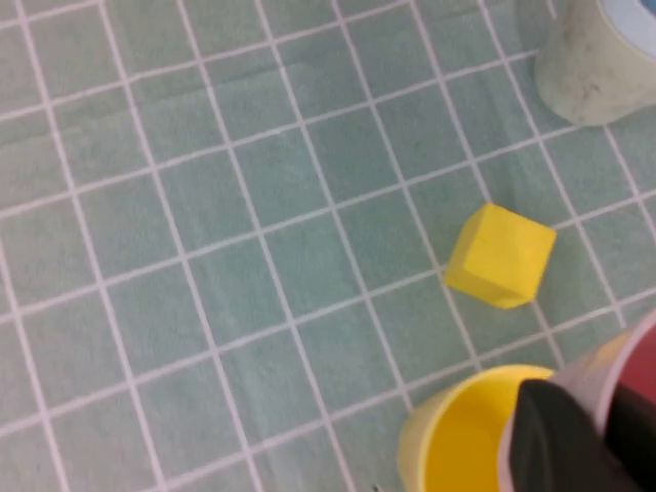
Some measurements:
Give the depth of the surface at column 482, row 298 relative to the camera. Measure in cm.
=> 32.1
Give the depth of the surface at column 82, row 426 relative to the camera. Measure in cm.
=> 29.1
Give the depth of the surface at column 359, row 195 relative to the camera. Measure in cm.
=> 33.0
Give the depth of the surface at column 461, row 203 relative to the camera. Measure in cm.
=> 33.5
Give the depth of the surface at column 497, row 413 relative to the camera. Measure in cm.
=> 29.7
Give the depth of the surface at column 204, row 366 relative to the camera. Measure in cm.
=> 30.1
